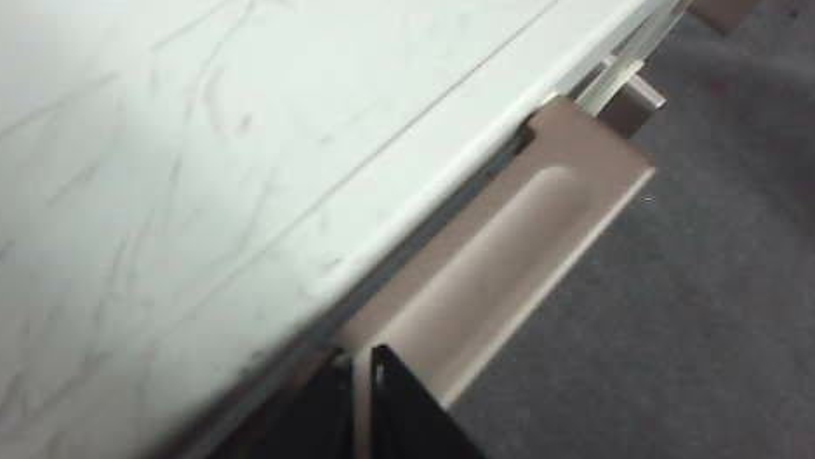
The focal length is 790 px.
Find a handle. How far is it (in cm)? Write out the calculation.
Location: (506, 261)
Edge pixels: (419, 254), (510, 336)
Size in pixels = √((510 − 419)² + (336 − 254)²) = 122 px
Actual size ≈ 2.3 cm
Distance from the camera = focal length × actual size ÷ size in pixels = 790 × 2.3 ÷ 122 = 14.9 cm
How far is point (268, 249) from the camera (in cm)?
13.0
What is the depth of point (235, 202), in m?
0.133
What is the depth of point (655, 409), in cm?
34.7
